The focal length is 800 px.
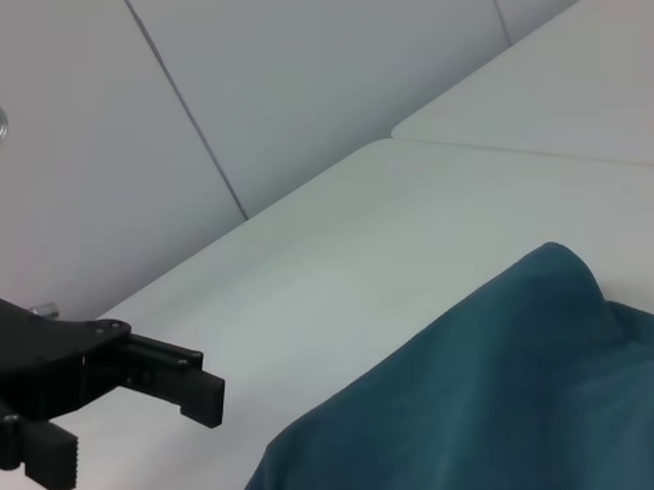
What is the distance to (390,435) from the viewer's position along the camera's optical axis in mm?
421

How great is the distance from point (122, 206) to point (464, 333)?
48.0 cm

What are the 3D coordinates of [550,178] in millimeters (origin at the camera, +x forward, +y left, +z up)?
(603, -167, 50)

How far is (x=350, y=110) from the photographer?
91.0 cm

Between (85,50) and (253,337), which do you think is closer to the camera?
(253,337)

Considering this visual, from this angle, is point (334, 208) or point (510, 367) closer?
point (510, 367)

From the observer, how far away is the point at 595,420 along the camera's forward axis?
1.216ft

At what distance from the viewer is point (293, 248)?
2.349ft

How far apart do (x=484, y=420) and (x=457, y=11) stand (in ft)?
2.131

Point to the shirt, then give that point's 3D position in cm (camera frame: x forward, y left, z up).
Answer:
(517, 408), at (39.9, -9.3, -8.1)

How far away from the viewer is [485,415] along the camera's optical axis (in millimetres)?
405

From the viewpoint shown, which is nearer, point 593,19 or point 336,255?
point 336,255

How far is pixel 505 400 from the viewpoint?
40.7 cm

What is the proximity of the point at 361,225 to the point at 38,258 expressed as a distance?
34.4cm

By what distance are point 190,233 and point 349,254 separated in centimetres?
27.4

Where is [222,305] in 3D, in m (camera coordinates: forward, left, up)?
(0.681, 0.089, -0.052)

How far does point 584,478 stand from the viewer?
345 millimetres

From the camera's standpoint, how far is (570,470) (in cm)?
35.2
